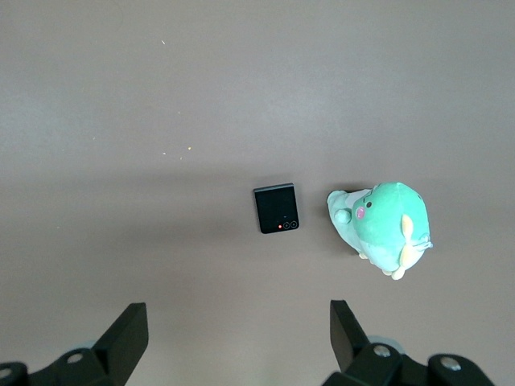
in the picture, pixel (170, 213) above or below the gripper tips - Above
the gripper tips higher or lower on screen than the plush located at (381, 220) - Lower
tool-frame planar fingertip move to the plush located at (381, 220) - Right by 16.7 centimetres; up by 0.0 centimetres
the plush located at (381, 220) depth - 39.0 centimetres
